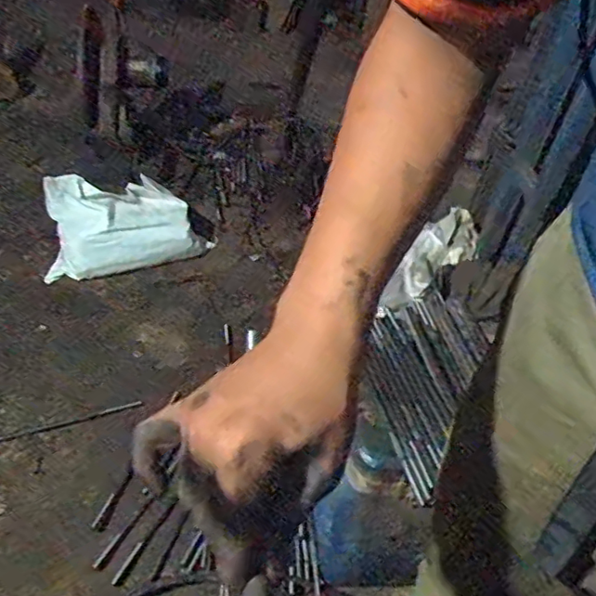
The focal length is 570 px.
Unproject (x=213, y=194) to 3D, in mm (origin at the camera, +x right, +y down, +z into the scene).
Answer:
(-267, -326, 1798)

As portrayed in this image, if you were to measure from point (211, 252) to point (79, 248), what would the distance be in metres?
0.378

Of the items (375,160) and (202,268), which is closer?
(375,160)

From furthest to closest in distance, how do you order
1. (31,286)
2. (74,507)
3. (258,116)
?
1. (258,116)
2. (31,286)
3. (74,507)

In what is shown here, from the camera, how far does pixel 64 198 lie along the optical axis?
1.536 m

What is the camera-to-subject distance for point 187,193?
5.549 ft

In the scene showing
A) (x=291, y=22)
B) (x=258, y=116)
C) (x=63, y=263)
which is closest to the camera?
(x=291, y=22)

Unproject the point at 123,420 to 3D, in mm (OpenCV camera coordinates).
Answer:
(-373, 262, 1225)

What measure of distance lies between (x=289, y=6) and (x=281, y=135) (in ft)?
3.399

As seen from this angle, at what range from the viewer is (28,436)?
1.128m

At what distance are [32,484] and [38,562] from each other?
0.141 m

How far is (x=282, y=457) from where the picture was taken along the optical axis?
25.1cm

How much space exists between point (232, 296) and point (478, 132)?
4.579 feet

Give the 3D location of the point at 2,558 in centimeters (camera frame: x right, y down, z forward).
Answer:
(-55.2, 48.6, 106.7)

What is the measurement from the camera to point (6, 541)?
106.7 cm

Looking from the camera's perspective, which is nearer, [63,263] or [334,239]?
[334,239]

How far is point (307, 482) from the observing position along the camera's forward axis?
26.4 cm

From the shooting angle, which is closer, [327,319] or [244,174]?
[327,319]

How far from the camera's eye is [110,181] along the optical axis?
151.2 centimetres

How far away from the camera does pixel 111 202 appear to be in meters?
1.561

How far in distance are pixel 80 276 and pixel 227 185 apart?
600mm

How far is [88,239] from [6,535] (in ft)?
2.448

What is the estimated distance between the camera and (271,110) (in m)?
1.689
